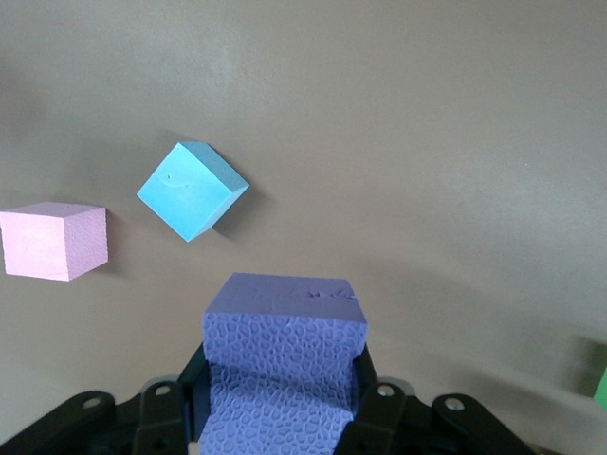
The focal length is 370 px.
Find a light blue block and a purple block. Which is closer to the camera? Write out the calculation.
Light blue block: at (191, 190), depth ≈ 30.3 cm
Purple block: at (285, 336), depth ≈ 13.6 cm
Depths: 13.6 < 30.3
Answer: purple block
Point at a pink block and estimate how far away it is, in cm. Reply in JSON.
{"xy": [53, 241], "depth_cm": 32.6}
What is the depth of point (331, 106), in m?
0.334
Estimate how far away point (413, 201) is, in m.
0.347
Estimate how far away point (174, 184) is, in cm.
30.3
